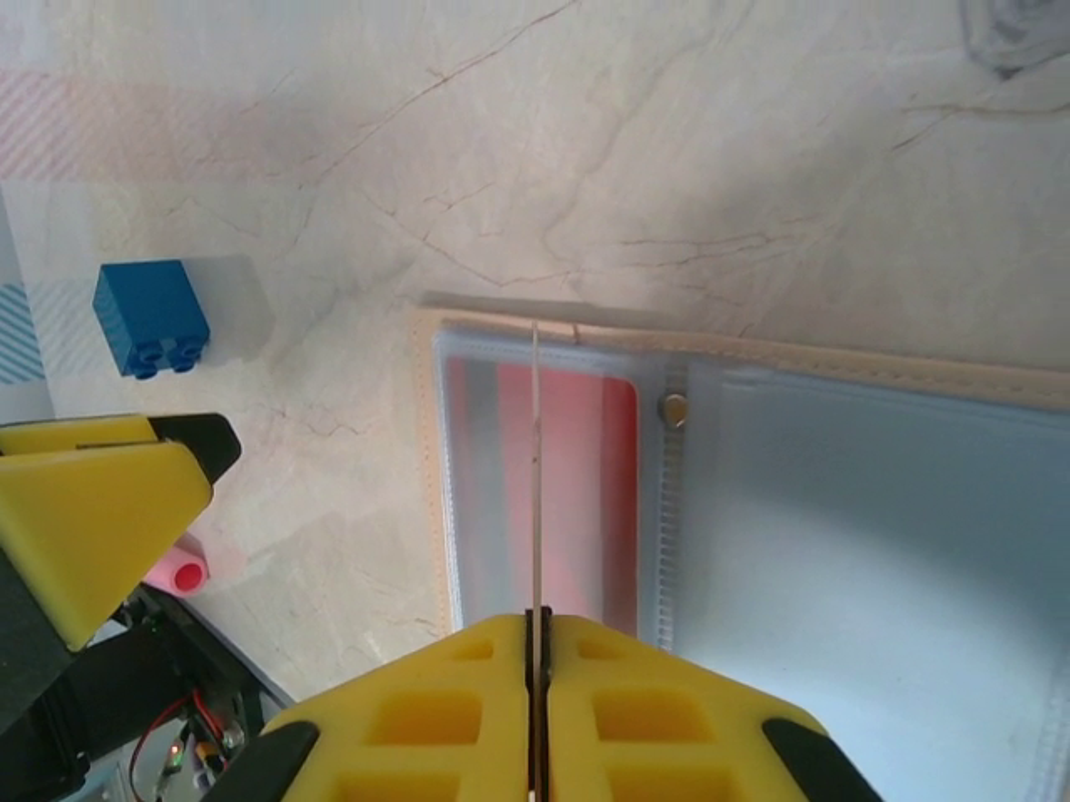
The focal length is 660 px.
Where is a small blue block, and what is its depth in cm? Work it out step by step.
Location: (152, 314)
Endpoints: (129, 263), (172, 370)
Apparent size = sqrt((172 - 129)^2 + (370 - 263)^2) = 115 px
True size: about 4.9 cm
Depth = focal length * true size / apparent size = 660 * 4.9 / 115 = 28.1 cm
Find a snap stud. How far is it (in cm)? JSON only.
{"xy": [674, 408], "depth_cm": 13.2}
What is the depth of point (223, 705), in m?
0.371
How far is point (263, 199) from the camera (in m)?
0.230
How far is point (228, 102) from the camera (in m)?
0.232
